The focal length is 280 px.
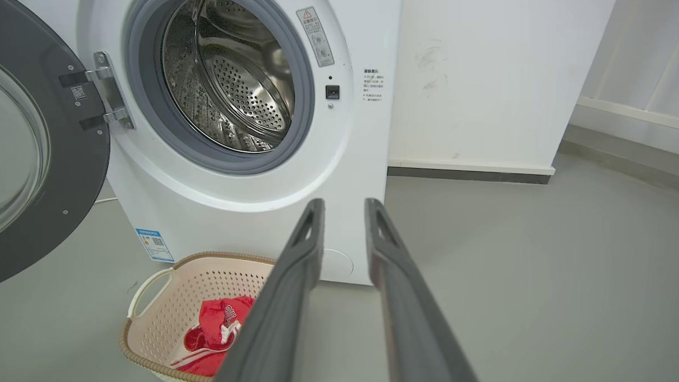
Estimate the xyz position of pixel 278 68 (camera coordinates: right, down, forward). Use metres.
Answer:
(-0.178, -0.354, 0.798)

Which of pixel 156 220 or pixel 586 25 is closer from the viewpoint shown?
pixel 156 220

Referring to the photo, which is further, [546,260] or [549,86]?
[549,86]

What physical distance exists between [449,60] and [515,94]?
0.258 meters

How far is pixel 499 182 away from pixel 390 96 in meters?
0.886

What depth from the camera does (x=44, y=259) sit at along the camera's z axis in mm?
788

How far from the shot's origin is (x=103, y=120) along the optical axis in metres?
0.486

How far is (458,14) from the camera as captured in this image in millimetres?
825

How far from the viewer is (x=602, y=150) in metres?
1.211

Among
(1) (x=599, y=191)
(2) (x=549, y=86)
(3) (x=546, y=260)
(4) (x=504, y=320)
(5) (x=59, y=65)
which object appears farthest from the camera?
(1) (x=599, y=191)

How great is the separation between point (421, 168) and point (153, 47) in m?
0.927

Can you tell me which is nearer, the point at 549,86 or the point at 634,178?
the point at 549,86

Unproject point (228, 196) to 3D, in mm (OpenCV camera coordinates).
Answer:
(-240, 12, 592)

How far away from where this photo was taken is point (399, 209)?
3.165ft

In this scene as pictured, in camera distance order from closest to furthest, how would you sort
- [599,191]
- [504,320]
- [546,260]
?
[504,320], [546,260], [599,191]

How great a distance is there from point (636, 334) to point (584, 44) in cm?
81.2

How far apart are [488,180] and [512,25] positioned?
1.780 ft

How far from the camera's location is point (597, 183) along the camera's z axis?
42.39 inches

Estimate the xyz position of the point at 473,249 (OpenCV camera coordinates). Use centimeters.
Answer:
(38.9, 17.1, 80.1)

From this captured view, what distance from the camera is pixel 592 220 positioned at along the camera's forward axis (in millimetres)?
889

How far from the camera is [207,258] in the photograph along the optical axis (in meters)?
0.598

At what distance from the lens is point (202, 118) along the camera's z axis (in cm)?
65.8

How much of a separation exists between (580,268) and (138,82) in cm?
112.1
